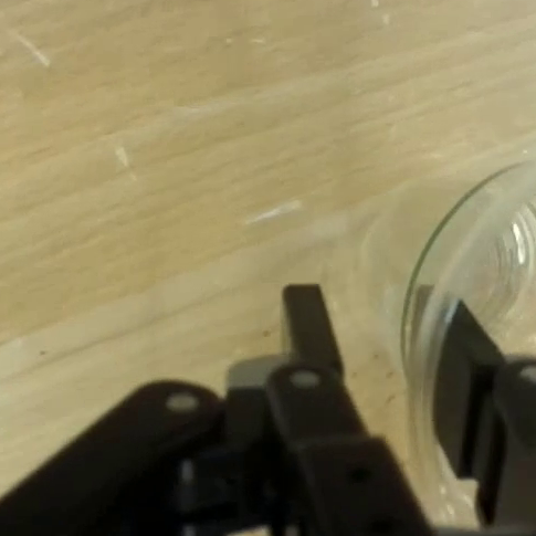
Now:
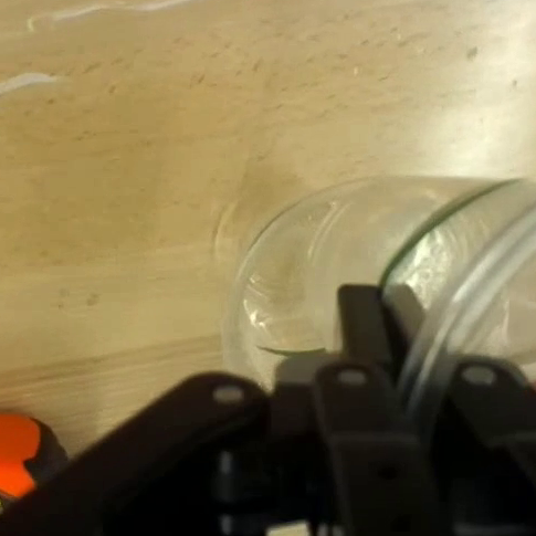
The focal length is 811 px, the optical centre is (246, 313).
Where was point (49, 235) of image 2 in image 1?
out of view
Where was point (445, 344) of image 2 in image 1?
moved
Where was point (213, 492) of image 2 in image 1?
on the gripper
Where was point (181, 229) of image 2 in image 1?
out of view
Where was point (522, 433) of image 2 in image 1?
on the gripper
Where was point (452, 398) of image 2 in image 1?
on the gripper
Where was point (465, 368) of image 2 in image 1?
on the gripper
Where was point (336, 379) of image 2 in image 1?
on the gripper
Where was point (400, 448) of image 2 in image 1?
on the gripper
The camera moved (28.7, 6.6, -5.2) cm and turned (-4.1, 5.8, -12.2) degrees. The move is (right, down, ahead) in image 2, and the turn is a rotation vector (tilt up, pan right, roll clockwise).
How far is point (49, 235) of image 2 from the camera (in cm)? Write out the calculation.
In image 1: out of view, so can't triangulate
Depth ≈ 32.8 cm
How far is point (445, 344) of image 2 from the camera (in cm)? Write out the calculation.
In image 1: it moved, so can't triangulate
Depth ≈ 13.1 cm
